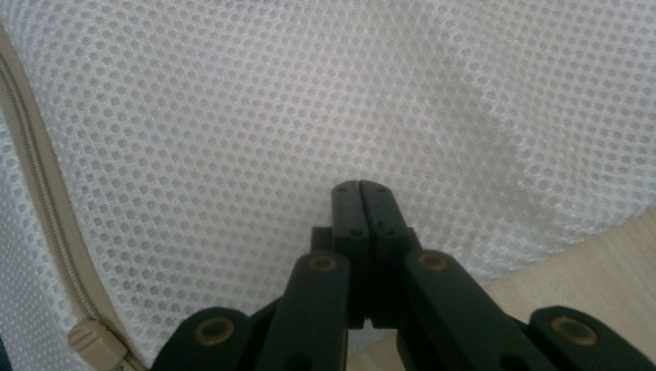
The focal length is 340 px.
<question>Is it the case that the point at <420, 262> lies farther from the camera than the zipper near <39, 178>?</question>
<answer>no</answer>
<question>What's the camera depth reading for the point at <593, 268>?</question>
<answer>13cm</answer>
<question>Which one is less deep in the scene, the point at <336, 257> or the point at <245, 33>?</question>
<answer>the point at <336, 257></answer>
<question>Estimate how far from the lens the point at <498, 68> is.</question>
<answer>14cm</answer>
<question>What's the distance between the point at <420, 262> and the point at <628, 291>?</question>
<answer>12cm</answer>
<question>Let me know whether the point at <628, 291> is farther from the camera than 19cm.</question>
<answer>no</answer>
